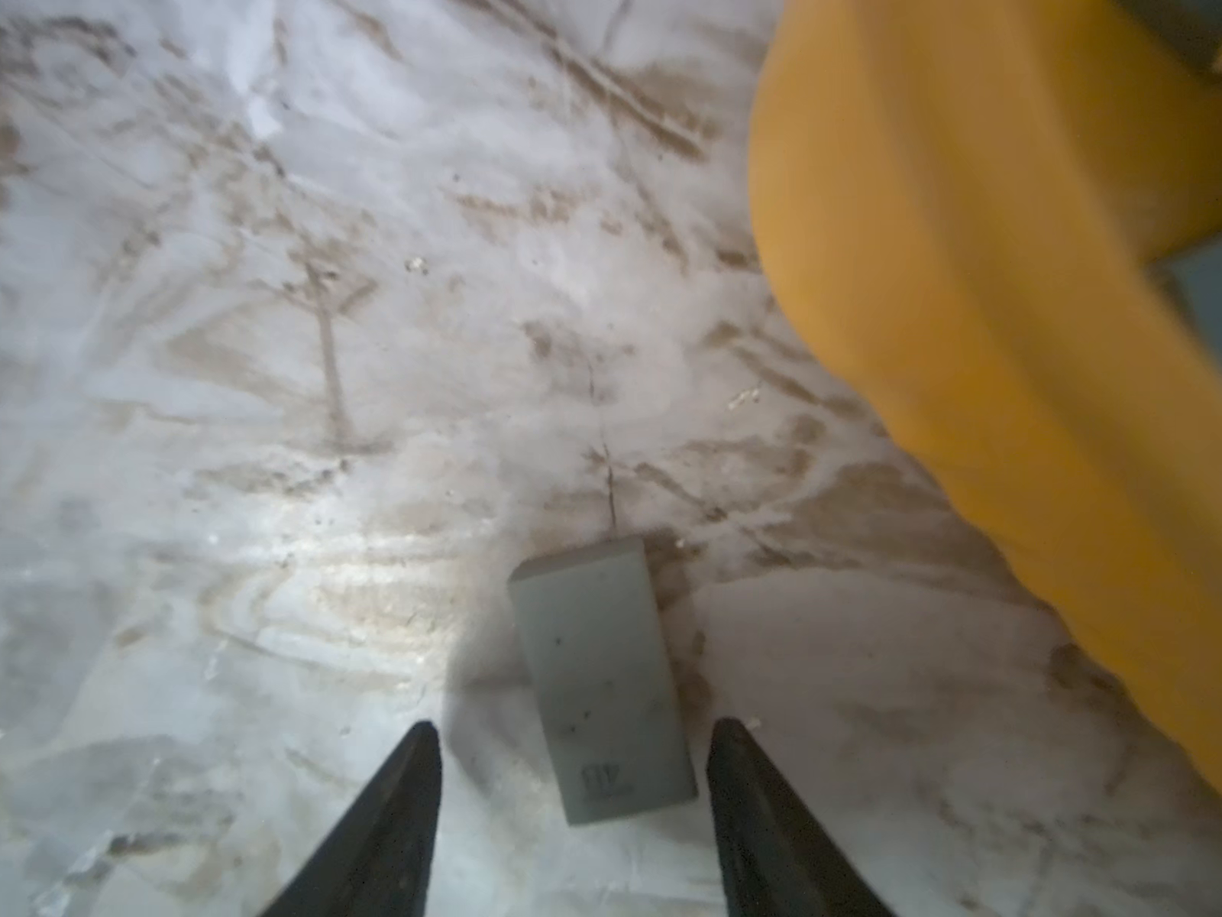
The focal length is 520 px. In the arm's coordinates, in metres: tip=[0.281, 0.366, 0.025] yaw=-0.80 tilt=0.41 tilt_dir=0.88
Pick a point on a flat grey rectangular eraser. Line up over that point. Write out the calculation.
Flat grey rectangular eraser: at (596, 671)
Where the gripper would land: (581, 750)
Offset right in the image ≈ 0.003 m
Offset up in the image ≈ 0.016 m
Image right, in the arm's axes = (cos(yaw), sin(yaw)) = (cos(-0.80), sin(-0.80)) = (0.697, -0.717)
Image up, in the arm's axes = (-sin(yaw), cos(yaw)) = (0.717, 0.697)
Move = offset right × image right + offset up × image up = 0.003 × (0.697, -0.717) + 0.016 × (0.717, 0.697) = (0.014, 0.009) m
New position = tip + move = (0.281, 0.366) + (0.014, 0.009) = (0.295, 0.375) m
Distance to move = √(0.014² + 0.009²) = 0.017 m
Already lined up (within 0.02 m)? 0.017 < 0.02, so yes
